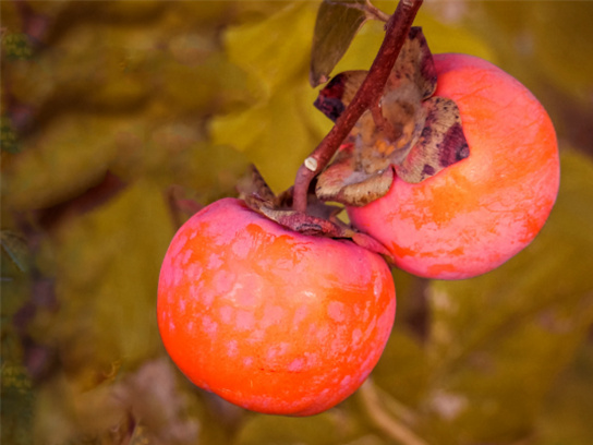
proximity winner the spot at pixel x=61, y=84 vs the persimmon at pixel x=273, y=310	persimmon at pixel x=273, y=310
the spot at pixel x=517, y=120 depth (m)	0.300
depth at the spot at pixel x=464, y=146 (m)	0.293
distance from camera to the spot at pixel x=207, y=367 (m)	0.287
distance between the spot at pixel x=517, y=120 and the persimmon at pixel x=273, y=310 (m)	0.095
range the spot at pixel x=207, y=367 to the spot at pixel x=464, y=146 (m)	0.101
